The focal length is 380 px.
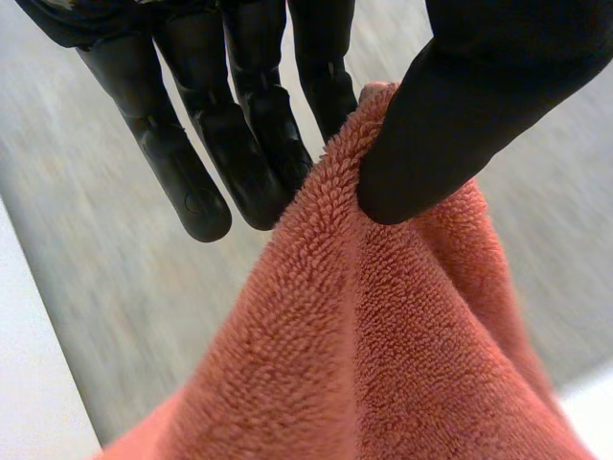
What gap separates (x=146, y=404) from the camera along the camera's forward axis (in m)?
0.521

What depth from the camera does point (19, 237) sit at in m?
0.542

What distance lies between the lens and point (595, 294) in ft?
1.841

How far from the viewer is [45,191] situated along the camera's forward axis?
0.554 meters

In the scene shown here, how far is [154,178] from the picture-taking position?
1.846 ft

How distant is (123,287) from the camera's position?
54.1cm

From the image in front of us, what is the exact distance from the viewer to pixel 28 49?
57.9 centimetres

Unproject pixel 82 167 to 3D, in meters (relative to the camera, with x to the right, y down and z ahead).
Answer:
(-0.337, -0.099, 0.561)

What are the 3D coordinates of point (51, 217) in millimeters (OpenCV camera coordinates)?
(-378, -24, 550)

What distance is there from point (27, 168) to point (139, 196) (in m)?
0.174

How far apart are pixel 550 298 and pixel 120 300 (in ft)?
2.078

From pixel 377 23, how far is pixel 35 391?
74.4 centimetres

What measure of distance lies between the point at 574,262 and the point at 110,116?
0.741 metres

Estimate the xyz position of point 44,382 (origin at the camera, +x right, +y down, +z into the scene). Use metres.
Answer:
(-0.358, 0.204, 0.508)

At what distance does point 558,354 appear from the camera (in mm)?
548

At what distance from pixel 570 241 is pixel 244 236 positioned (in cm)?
49.5

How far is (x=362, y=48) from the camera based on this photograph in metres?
0.602

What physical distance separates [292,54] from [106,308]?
477mm
